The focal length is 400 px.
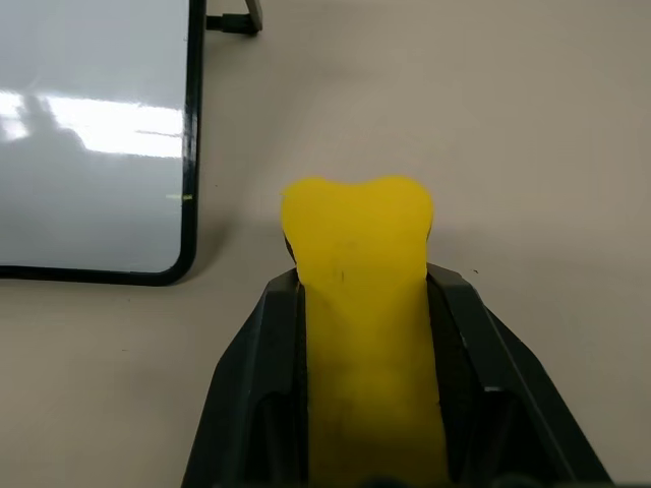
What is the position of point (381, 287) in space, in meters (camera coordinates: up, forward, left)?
(-0.009, 0.087, -0.013)

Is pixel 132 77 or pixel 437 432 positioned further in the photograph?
pixel 132 77

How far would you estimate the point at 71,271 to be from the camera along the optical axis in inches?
4.13

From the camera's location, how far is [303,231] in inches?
3.58

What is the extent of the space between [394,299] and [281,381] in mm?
33

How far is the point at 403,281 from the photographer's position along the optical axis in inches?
3.44

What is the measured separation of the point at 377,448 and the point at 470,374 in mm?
25

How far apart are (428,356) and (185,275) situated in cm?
6.9

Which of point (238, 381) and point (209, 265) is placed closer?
point (238, 381)

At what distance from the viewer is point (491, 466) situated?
6.5 cm

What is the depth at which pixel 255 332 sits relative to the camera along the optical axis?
73mm

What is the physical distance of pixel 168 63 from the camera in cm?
10.5

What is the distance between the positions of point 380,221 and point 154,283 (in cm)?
6.2

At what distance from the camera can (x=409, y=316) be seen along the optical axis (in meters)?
0.084

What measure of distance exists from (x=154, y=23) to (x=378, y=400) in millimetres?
107

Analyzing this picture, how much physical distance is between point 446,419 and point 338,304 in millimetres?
30

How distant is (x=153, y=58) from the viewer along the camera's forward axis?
10.5 centimetres

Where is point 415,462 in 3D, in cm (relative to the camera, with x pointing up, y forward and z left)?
(-4.1, 7.5, -1.8)

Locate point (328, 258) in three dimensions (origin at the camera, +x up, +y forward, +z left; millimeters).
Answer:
(-3, 89, -2)

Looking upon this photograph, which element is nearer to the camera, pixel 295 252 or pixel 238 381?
pixel 238 381

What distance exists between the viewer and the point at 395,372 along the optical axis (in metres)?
0.080
